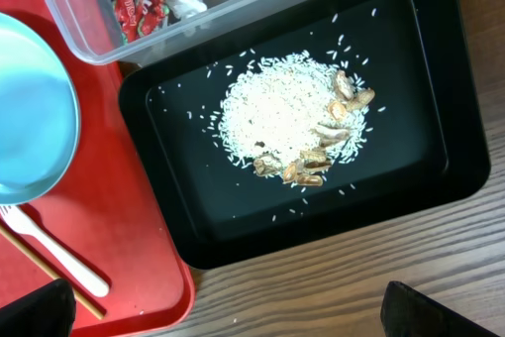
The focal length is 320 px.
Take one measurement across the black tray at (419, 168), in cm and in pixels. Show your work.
Real span ≈ 27.0 cm
Opposite edges: (144, 167), (470, 75)
Apparent span = √((470 - 144)² + (167 - 75)²) = 339 px
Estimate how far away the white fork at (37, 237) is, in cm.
34.1
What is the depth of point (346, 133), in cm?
28.5
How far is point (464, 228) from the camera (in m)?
0.299
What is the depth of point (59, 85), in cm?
30.7
